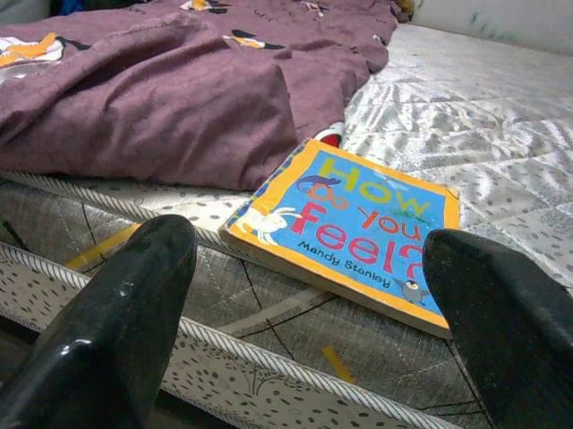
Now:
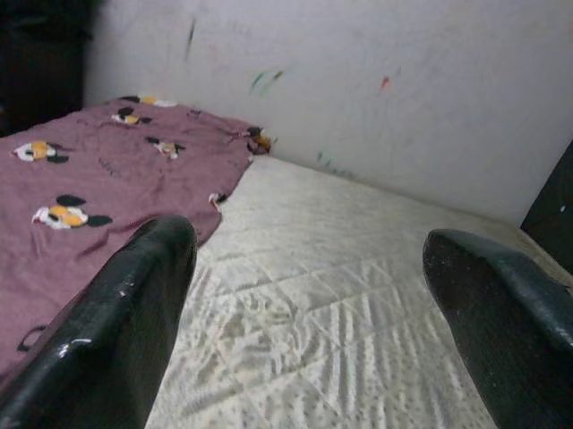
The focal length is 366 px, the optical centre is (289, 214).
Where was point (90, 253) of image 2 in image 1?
[283, 59]
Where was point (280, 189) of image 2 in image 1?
[437, 44]
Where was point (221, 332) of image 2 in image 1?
[431, 124]
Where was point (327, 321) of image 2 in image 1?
[544, 130]
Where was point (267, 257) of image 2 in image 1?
[451, 84]
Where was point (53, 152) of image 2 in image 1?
[210, 7]
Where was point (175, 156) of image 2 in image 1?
[321, 14]
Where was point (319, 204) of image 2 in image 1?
[485, 57]
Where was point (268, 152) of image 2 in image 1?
[410, 19]
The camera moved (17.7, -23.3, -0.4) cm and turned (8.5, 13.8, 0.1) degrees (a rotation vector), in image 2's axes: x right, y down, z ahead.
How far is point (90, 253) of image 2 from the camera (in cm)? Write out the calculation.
In image 1: (283, 59)
Lens distortion: small
With the camera's turn undone = (283, 59) rotated by (-8.5, -13.8, -0.1) degrees = (195, 116)
Shift in y = 116 − 253 = -137 px
Pixels from centre = 116 − 214 = -98 px
Depth = (focal length × move down − pixels from centre × move ahead) / shift = (366 × (-23.3) − (-98) × (-0.4)) / (-137) = (-8527.8 − 39.2) / (-137) = -8567 / (-137) = 62.5 cm
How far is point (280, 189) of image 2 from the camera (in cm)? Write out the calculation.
In image 1: (437, 44)
Lens distortion: small
With the camera's turn undone = (437, 44) rotated by (-8.5, -13.8, -0.1) degrees = (337, 114)
Shift in y = 114 − 189 = -75 px
Pixels from centre = 114 − 214 = -100 px
Depth = (focal length × move down − pixels from centre × move ahead) / shift = (366 × (-23.3) − (-100) × (-0.4)) / (-75) = (-8527.8 − 40) / (-75) = -8567.8 / (-75) = 114.2 cm
